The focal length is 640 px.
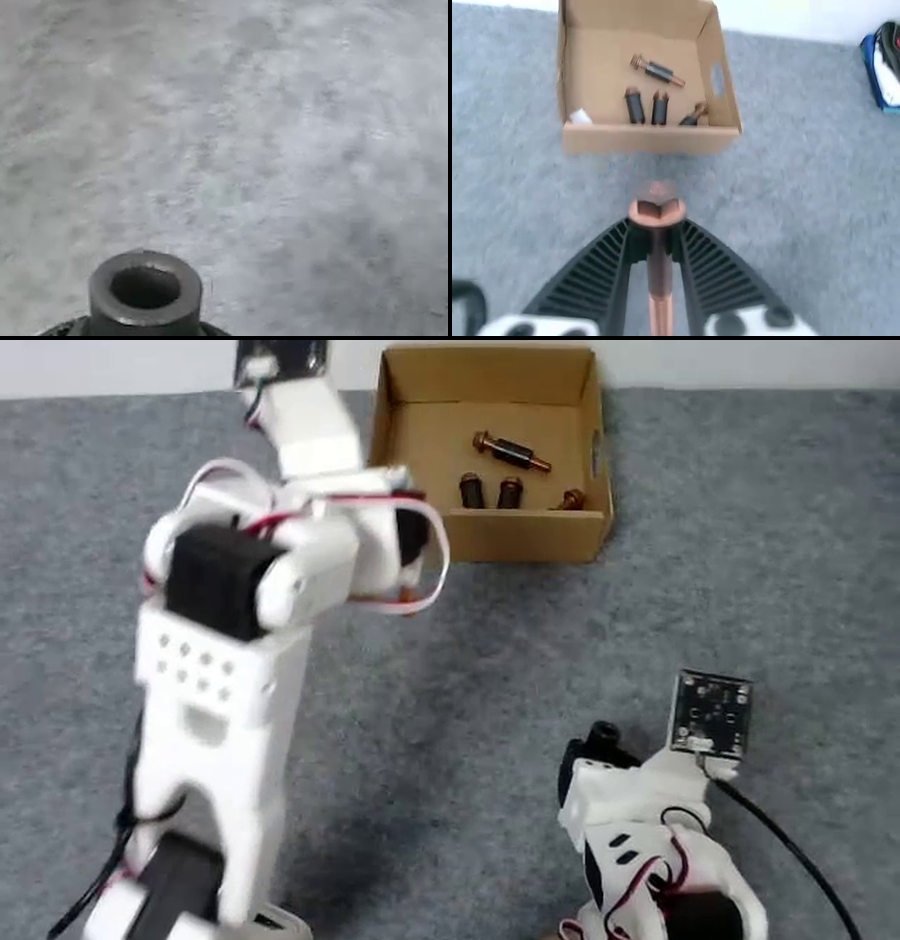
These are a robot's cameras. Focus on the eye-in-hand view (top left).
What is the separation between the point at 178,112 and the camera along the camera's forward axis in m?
0.25

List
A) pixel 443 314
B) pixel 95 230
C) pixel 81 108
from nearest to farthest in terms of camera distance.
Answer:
pixel 443 314 → pixel 95 230 → pixel 81 108

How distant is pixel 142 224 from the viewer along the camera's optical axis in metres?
0.23

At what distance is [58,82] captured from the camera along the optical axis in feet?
0.85

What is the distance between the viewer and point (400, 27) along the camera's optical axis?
9.81 inches

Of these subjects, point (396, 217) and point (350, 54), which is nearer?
point (396, 217)

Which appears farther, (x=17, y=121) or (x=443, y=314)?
(x=17, y=121)

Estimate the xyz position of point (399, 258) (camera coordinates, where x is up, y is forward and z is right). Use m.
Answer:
(-0.030, 0.214, 0.056)

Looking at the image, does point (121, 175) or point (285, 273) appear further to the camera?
point (121, 175)

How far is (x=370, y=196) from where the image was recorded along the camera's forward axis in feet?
0.73

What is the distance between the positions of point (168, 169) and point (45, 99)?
0.06 m

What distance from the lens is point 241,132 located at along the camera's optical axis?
0.24 m

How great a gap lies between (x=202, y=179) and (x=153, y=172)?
0.73 inches

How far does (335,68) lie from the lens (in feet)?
0.81

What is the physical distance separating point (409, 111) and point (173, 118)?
0.08 meters

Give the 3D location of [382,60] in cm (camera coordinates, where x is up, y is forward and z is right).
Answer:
(3.8, 24.4, 5.6)

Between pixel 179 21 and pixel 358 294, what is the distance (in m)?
0.13

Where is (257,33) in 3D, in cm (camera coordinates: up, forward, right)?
(5.2, 25.7, 1.2)

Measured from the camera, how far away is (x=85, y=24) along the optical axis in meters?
0.27

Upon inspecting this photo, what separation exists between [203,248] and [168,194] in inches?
0.97

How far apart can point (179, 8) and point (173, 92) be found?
1.52 inches

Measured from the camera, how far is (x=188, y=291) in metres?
0.11

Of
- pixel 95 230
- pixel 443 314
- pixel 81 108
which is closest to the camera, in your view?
pixel 443 314
